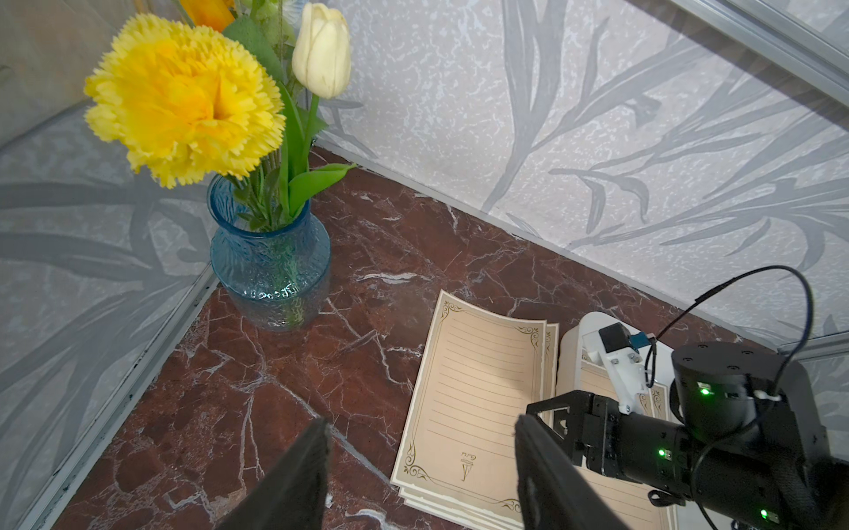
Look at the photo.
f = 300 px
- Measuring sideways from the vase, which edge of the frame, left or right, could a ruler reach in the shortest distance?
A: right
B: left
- B
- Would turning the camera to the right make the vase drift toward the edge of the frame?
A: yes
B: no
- A
